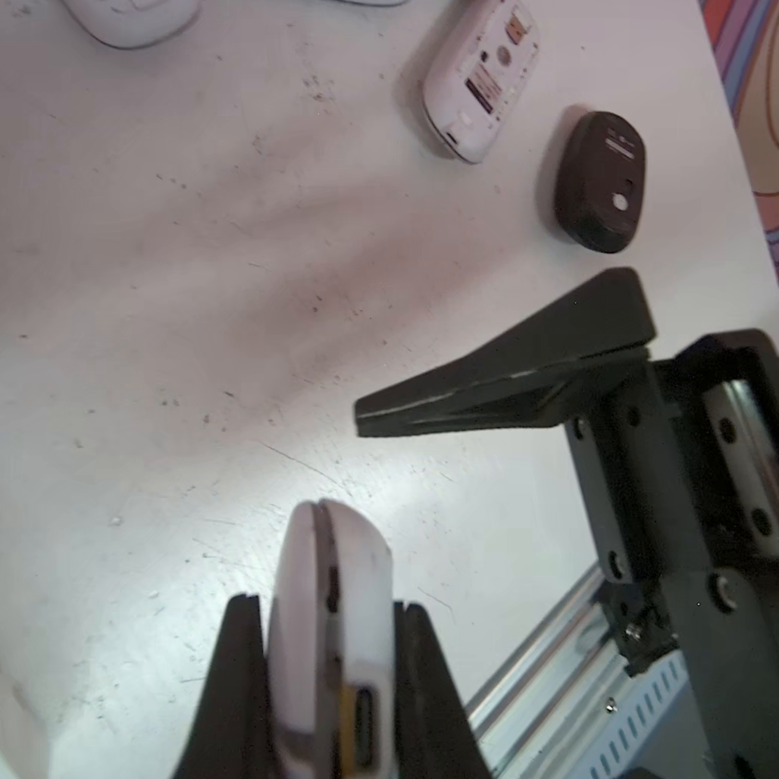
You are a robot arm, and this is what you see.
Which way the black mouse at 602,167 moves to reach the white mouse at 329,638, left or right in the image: left.
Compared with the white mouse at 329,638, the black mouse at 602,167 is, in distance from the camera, farther.
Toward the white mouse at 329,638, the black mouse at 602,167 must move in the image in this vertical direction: down.
